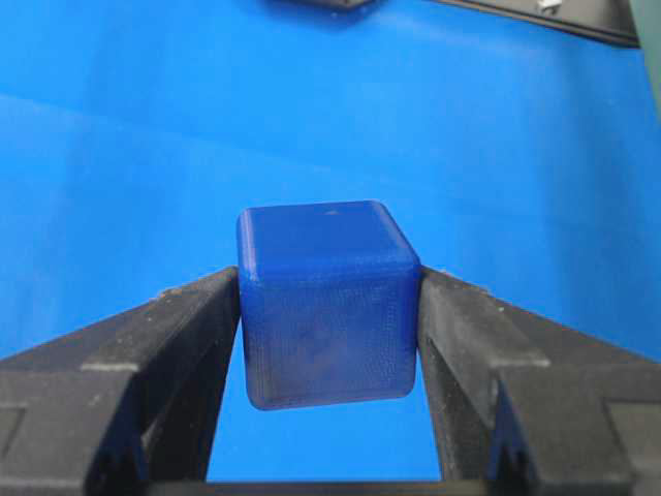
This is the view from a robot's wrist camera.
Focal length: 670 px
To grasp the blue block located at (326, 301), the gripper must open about 1.4 inches.
